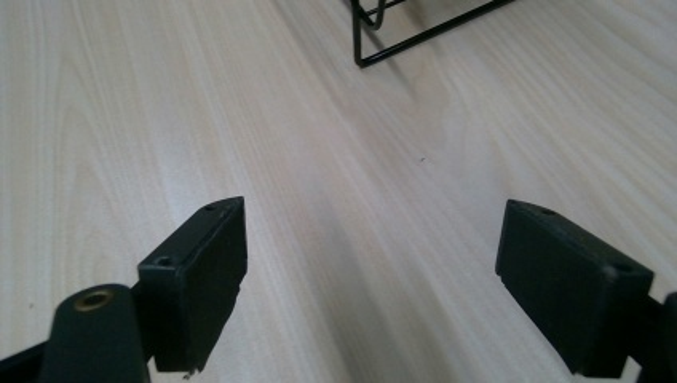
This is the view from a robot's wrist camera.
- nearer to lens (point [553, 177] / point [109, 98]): point [553, 177]
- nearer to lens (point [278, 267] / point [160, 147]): point [278, 267]
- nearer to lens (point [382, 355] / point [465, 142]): point [382, 355]
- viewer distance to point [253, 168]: 17 centimeters
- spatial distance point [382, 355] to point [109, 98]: 20 centimeters
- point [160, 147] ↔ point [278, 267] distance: 9 centimeters
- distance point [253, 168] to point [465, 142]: 10 centimeters
